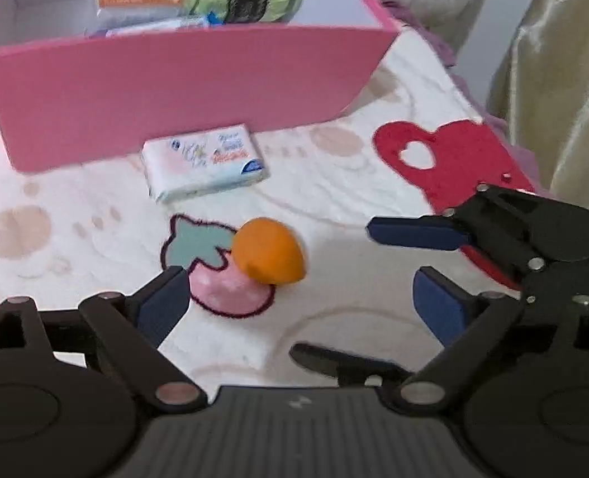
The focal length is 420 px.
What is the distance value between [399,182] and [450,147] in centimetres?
9.0

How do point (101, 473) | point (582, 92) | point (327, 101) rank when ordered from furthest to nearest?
point (582, 92), point (327, 101), point (101, 473)

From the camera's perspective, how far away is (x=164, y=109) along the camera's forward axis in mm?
252

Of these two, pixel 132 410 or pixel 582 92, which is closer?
pixel 132 410

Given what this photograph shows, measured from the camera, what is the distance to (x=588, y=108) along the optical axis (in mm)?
617

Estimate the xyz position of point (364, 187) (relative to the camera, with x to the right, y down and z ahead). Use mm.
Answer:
(58, -43, 344)

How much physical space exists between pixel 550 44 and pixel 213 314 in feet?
2.240

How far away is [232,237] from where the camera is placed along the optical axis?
0.936 feet

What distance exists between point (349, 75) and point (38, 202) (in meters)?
0.250

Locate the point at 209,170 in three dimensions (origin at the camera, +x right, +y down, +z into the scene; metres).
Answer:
(-0.058, -0.046, 0.280)

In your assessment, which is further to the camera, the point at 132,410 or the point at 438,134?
the point at 438,134

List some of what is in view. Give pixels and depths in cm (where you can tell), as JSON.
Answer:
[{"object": "pink box", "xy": [182, 110], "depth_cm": 26.2}, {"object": "blue-and-white packet", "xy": [160, 28]}]

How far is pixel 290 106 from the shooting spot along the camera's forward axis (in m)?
0.316

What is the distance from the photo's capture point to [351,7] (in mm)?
318

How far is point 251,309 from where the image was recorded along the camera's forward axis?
10.48 inches

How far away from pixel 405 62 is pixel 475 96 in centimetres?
56.4

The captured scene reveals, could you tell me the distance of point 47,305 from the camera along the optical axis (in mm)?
220

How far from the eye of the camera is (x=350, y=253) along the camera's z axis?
1.019ft
